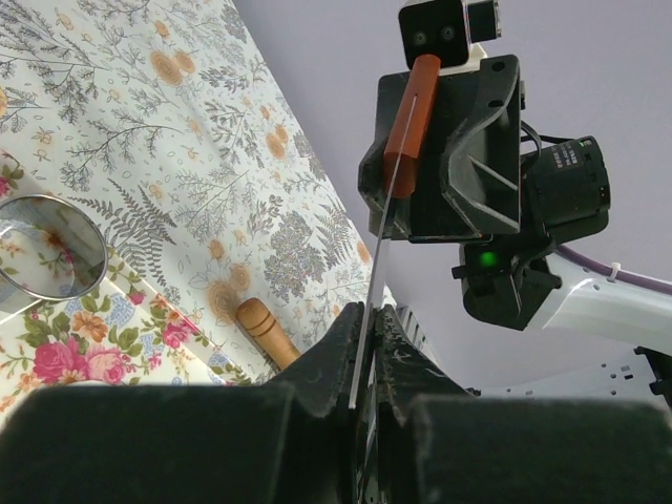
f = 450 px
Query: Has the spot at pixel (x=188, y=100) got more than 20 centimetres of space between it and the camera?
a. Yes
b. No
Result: a
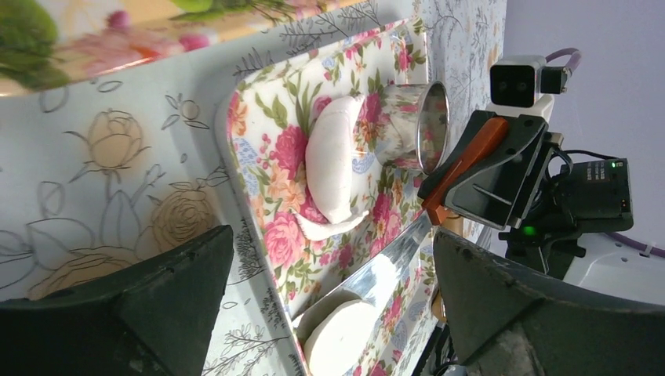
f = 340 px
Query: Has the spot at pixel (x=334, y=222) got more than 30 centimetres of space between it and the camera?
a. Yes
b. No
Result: b
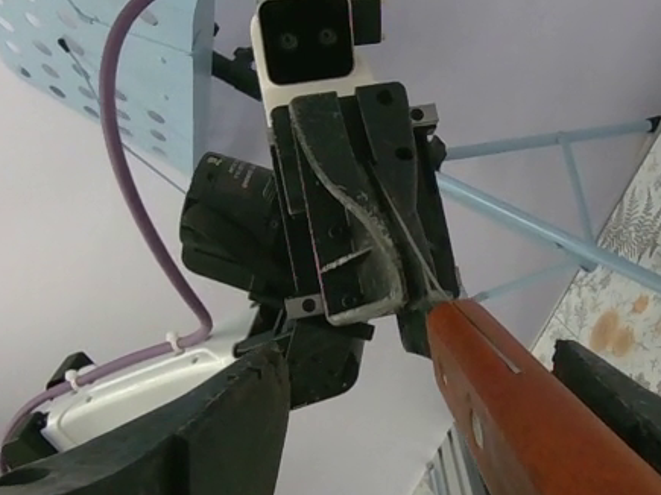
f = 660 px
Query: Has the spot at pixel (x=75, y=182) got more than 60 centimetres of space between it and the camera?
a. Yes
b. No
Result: a
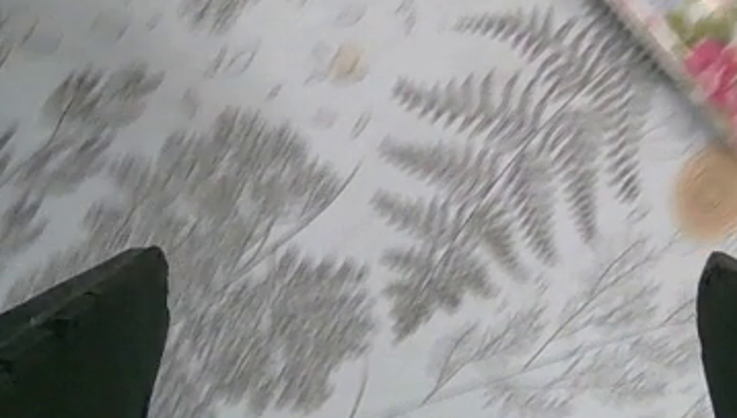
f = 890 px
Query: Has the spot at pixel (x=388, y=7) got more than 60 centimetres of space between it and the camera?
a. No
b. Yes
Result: a
